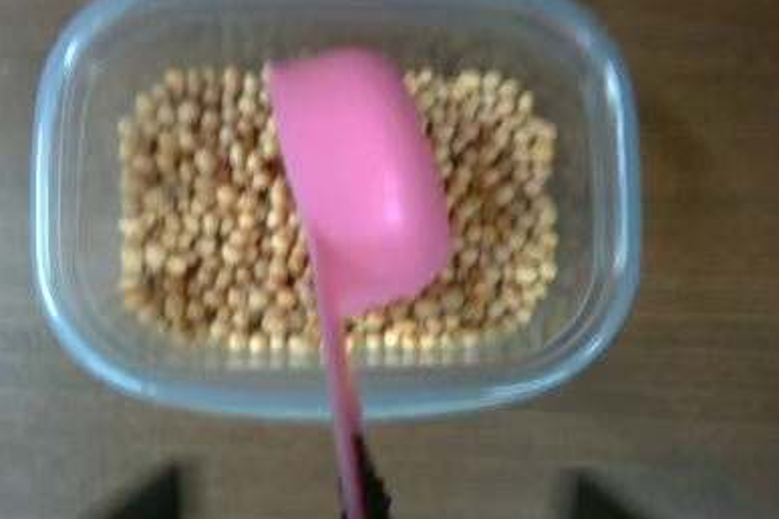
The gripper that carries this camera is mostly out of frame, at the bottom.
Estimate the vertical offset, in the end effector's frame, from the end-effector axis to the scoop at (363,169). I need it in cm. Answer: 2.6 cm up
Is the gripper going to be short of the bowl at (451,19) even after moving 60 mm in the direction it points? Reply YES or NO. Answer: YES
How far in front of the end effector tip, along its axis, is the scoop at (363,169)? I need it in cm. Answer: about 7.6 cm
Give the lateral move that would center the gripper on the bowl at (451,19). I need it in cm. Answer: 2.1 cm to the right
